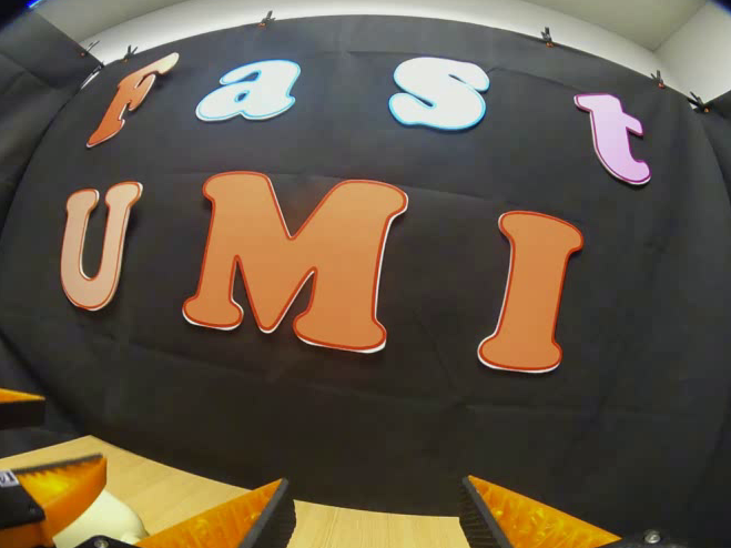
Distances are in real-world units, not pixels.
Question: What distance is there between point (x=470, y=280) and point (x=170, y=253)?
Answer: 53.4 centimetres

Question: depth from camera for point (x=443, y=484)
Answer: 54.3 centimetres

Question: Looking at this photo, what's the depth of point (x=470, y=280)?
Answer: 56.0 centimetres

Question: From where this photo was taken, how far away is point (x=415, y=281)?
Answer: 56.1 centimetres

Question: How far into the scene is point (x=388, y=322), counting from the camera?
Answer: 55.4 centimetres

